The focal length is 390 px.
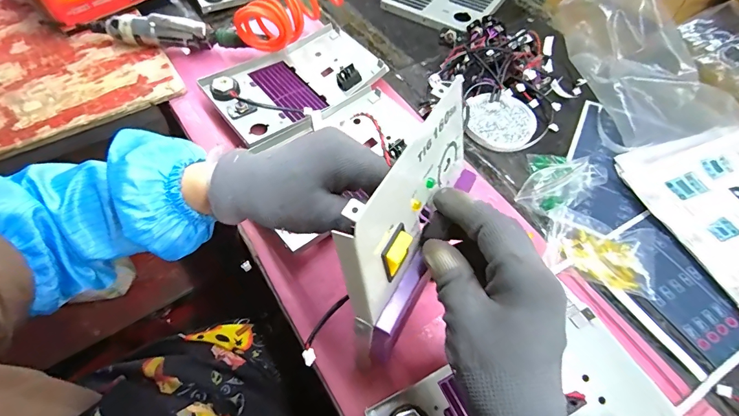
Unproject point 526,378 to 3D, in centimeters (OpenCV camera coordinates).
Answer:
(7.9, 8.6, 19.5)

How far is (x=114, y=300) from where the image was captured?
0.91 meters

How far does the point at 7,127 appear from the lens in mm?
518

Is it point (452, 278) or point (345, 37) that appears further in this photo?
point (345, 37)

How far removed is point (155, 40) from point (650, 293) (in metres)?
0.74

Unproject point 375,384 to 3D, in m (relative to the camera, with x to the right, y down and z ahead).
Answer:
(0.005, 0.163, 0.357)

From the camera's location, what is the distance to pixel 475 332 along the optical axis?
0.20m

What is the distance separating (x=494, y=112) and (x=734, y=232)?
316 millimetres

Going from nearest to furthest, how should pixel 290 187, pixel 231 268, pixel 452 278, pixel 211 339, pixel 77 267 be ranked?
pixel 452 278, pixel 290 187, pixel 77 267, pixel 211 339, pixel 231 268

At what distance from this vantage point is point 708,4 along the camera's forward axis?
56.9 cm

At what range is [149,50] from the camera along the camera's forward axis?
1.996 feet

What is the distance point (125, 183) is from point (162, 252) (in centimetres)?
6.0

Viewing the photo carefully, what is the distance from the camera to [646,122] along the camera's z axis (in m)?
0.53

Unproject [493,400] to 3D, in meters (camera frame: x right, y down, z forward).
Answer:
(0.064, 0.099, 0.198)

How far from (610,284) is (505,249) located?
0.28 metres

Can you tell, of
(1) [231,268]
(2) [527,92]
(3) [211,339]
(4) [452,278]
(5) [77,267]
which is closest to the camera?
(4) [452,278]

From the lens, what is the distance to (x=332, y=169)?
24.8 cm

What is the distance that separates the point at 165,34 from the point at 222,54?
0.08 metres

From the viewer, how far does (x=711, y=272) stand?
1.385ft

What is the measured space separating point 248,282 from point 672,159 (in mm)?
954

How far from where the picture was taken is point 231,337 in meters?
0.52

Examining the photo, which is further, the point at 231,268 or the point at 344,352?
the point at 231,268

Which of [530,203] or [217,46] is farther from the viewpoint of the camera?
[217,46]
